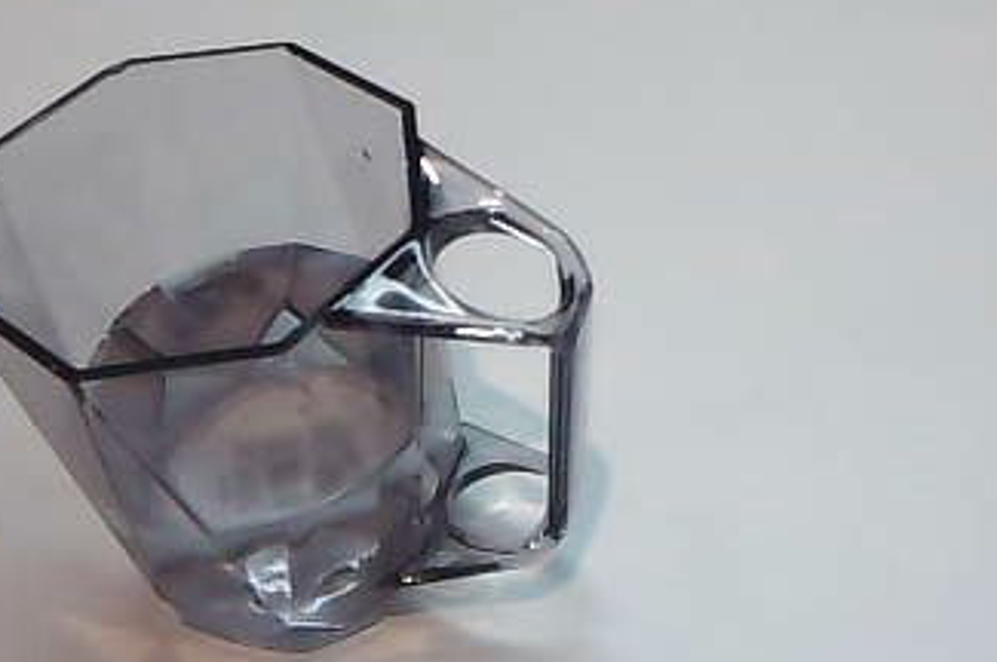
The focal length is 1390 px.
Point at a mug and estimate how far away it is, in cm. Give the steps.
Pixel: (194, 277)
Edge pixels: (113, 68), (473, 571)
Span in the image = √((473 - 113)² + (571 - 68)²) = 619 px
Actual span ≈ 12.0 cm
Depth = focal length · actual span / span in the image = 1390 · 12.0 / 619 = 26.9 cm
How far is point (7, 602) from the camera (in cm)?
29.8
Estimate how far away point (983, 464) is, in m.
0.313
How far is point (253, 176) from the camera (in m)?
0.276
